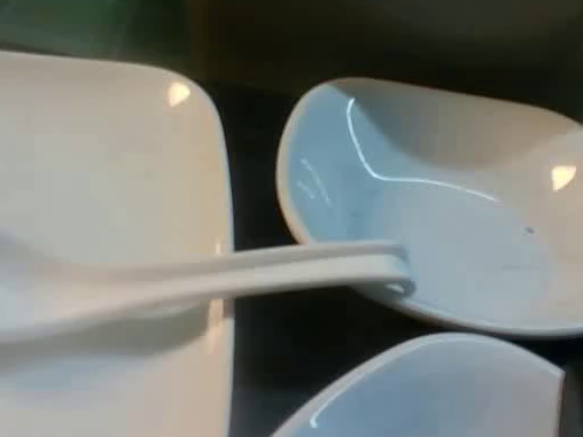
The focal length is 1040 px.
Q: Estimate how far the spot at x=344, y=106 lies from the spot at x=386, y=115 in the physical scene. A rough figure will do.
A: 2cm
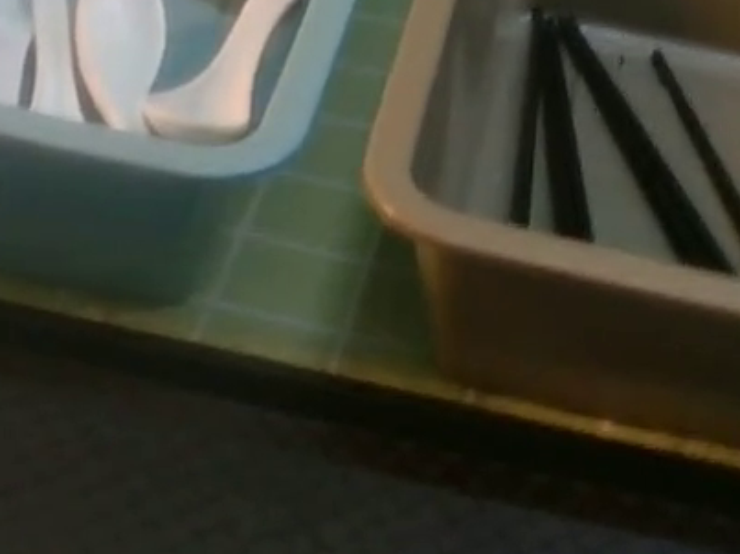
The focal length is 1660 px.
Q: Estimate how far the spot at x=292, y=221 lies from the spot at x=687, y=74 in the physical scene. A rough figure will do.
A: 22cm
